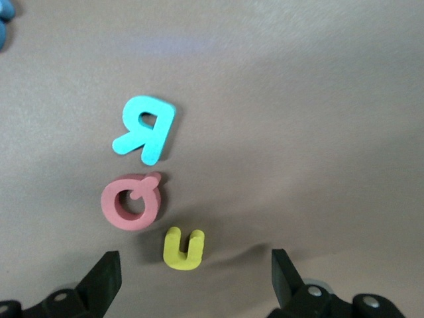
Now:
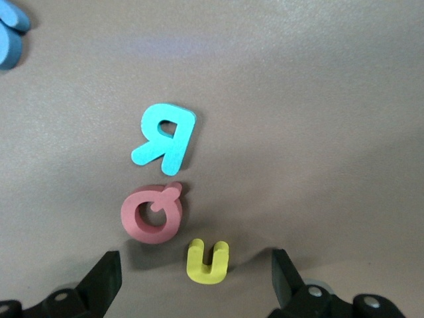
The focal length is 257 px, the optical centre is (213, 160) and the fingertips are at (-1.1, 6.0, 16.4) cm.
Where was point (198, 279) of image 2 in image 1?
[174, 265]
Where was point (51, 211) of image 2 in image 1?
[32, 197]
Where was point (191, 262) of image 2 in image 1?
[168, 248]
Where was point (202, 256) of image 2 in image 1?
[179, 243]
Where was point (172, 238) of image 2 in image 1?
[150, 225]
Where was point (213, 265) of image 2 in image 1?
[189, 252]
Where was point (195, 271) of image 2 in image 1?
[172, 258]
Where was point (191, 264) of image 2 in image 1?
[167, 250]
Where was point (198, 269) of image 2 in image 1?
[174, 256]
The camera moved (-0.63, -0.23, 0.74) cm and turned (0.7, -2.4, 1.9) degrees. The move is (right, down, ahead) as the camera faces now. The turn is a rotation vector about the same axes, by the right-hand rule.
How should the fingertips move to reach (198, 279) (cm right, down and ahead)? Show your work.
Same point in image 1: (174, 265)
Lens distortion: small
With the camera's turn undone = (174, 265) rotated by (-0.7, 2.4, -1.9) degrees = (188, 269)
Shift in x = 188 - 198 = -10 px
Pixels from centre = 188 - 213 = -25 px
Depth = (focal length * move right - pixels from centre * move ahead) / shift = (257 * (-0.63) - (-25) * 0.74) / (-10) = (-161.91 - (-18.5)) / (-10) = -143.41 / (-10) = 14.3 cm
Right of the camera = (x - centre x) * depth / focal length = (198 - 213) * 14.3 / 257 = -0.8 cm
Down from the camera = (y - centre y) * depth / focal length = (279 - 160) * 14.3 / 257 = 6.6 cm
Offset = (right, down, depth) - fingertips = (-0.8, 6.6, 14.3) - (-1.1, 6.0, 16.4) = (0.3, 0.6, -2.1) cm
Between the fingers? yes
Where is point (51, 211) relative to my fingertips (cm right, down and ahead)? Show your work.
Same point in image 1: (32, 197)
Lens distortion: small
With the camera's turn undone = (32, 197) rotated by (-0.7, 2.4, -1.9) degrees = (49, 205)
Shift in y = 205 - 211 = -6 px, too small to triangulate
Depth by eye ~ 14.8 cm
Right of the camera = (x - centre x) * depth / focal length = (51 - 213) * 14.8 / 257 = -9.3 cm
Down from the camera = (y - centre y) * depth / focal length = (211 - 160) * 14.8 / 257 = 2.9 cm
Offset = (right, down, depth) - fingertips = (-9.3, 2.9, 14.8) - (-1.1, 6.0, 16.4) = (-8.2, -3.1, -1.6) cm
Between the fingers? no
